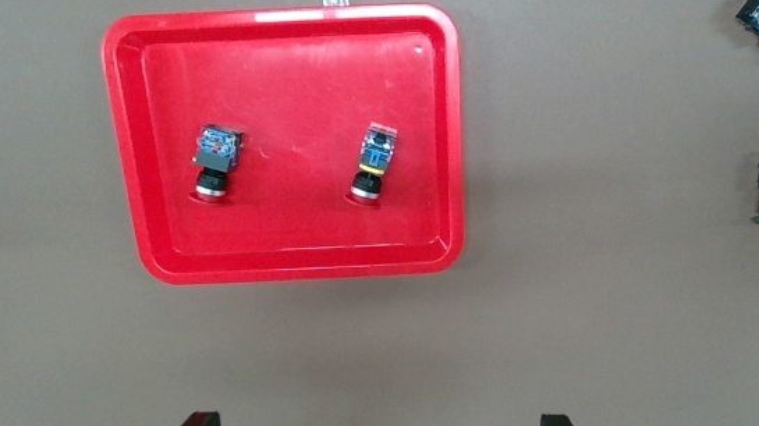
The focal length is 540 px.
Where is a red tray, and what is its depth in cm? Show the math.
Pixel: (287, 91)
Opposite edges: (118, 153), (462, 135)
Size in the image = √((462 − 118)² + (153 − 135)²) = 344 px
Actual size ≈ 33.3 cm
Distance = focal length × actual size / size in the image = 540 × 33.3 / 344 = 52.3 cm
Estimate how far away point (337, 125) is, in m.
0.55
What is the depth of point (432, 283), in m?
0.59
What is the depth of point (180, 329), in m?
0.60
